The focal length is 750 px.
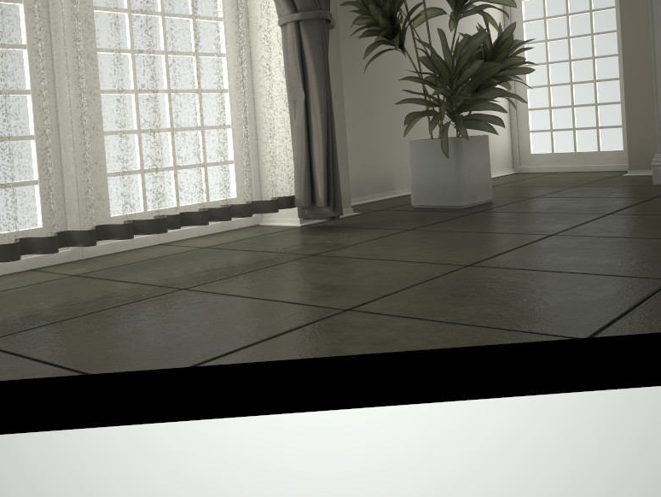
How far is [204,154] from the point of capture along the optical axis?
9.66 feet

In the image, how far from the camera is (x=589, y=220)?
3.04m

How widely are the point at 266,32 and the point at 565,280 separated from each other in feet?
5.89

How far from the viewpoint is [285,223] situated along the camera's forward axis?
361cm

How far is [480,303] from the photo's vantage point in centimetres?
181

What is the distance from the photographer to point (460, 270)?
223 centimetres

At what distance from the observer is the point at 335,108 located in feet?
12.2

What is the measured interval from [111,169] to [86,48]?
0.44m

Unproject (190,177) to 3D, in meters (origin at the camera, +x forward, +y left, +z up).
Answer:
(2.96, 0.55, 0.28)

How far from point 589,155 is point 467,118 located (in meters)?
2.09

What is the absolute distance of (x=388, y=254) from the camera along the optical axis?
8.46 ft

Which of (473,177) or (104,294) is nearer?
(104,294)

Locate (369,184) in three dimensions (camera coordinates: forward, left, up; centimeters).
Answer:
(447, -23, 38)

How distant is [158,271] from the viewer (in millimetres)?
2583

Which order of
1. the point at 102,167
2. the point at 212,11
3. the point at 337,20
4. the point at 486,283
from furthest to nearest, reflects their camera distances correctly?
the point at 337,20 > the point at 212,11 > the point at 102,167 > the point at 486,283

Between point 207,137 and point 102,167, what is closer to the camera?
point 102,167

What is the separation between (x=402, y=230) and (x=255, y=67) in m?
0.94

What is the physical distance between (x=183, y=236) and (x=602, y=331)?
2.18 m

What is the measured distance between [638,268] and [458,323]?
0.71 meters

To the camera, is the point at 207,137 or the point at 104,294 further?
the point at 207,137

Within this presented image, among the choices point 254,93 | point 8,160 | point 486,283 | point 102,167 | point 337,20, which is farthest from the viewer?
point 337,20

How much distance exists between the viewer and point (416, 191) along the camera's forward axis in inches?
155

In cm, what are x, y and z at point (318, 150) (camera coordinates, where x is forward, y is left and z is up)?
(315, 5, 41)
